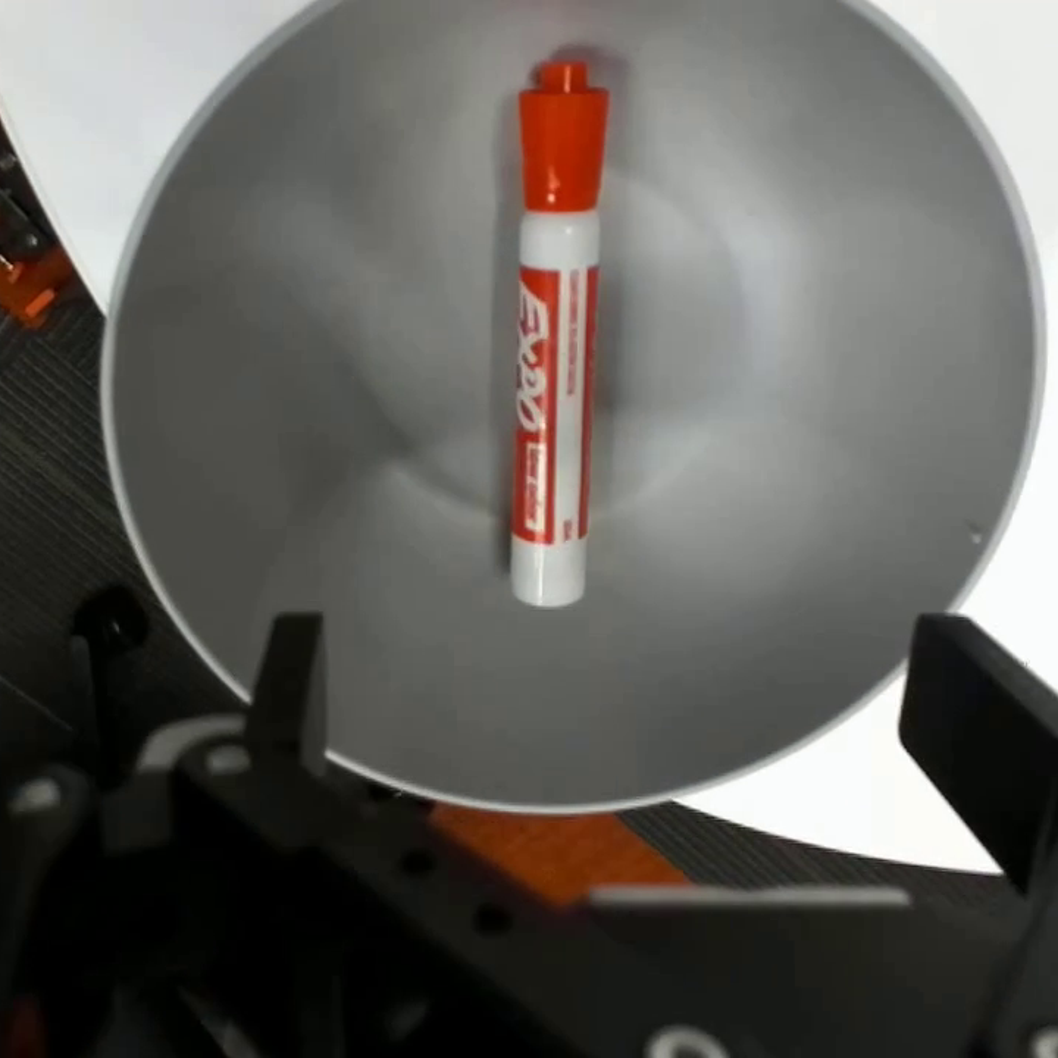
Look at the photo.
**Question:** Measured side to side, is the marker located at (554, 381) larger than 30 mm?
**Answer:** no

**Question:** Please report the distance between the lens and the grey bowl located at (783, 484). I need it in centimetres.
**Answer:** 24.9 cm

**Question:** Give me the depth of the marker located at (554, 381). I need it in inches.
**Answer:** 9.0 in

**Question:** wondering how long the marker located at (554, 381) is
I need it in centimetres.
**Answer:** 11.9 cm

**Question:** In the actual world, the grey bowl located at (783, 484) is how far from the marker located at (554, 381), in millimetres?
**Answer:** 63 mm

